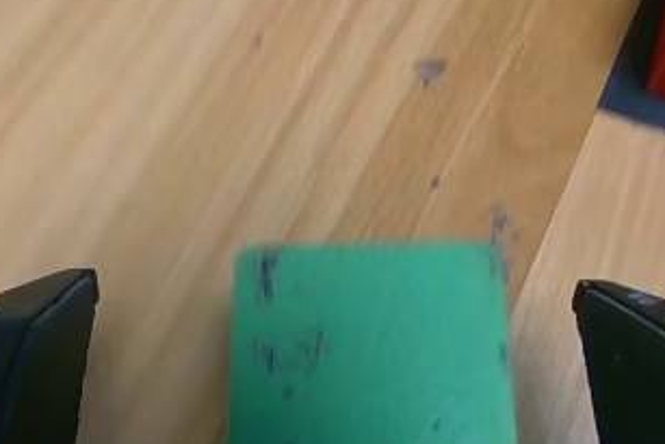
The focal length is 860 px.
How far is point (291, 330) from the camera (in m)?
0.122
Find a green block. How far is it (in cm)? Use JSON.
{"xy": [373, 377], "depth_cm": 11.8}
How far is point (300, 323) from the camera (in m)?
0.122
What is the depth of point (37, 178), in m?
0.181
